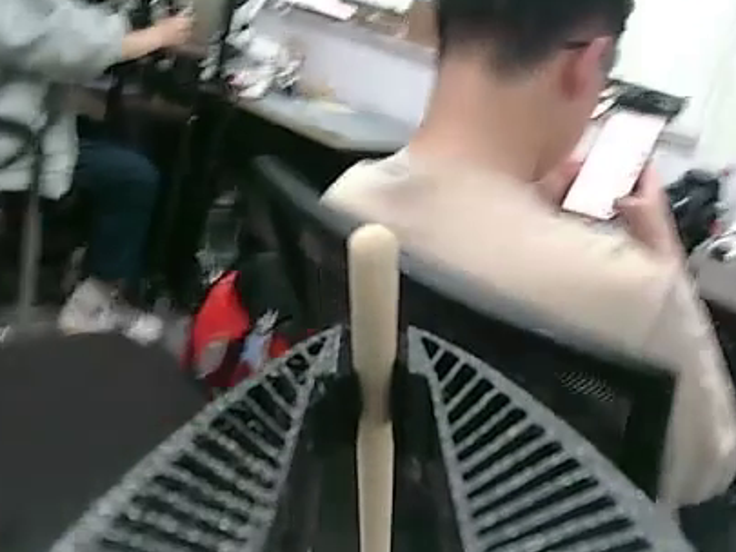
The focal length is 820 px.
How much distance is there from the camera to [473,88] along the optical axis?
72.5cm

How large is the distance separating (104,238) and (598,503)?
2.267 metres

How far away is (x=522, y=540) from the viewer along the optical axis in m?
0.091

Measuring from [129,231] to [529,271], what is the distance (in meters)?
1.755

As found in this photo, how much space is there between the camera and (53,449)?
609 mm

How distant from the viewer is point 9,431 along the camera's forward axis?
24.20 inches

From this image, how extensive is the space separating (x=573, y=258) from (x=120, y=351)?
1.310 ft

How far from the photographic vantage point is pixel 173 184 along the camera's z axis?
8.027ft

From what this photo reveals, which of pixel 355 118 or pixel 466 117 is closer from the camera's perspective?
pixel 466 117

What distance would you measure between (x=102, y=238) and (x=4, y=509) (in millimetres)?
1776

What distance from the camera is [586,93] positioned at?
72.6 centimetres

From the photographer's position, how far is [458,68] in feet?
2.396

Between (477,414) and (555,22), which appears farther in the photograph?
(555,22)

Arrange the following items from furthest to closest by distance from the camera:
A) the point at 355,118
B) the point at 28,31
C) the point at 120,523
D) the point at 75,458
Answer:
the point at 355,118 > the point at 28,31 > the point at 75,458 > the point at 120,523

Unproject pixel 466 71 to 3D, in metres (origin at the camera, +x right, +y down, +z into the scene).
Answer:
(0.088, -0.184, 0.725)

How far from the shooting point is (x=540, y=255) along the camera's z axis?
67.9cm

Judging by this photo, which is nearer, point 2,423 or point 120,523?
point 120,523

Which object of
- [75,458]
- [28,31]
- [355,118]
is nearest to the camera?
[75,458]

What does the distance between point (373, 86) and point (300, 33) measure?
40.6 cm

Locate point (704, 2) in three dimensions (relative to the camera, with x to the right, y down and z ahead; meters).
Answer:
(0.882, -0.716, 2.067)

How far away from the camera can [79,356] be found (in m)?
0.726

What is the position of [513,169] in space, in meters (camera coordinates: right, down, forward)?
(0.133, -0.097, 0.743)

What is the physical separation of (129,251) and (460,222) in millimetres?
1726
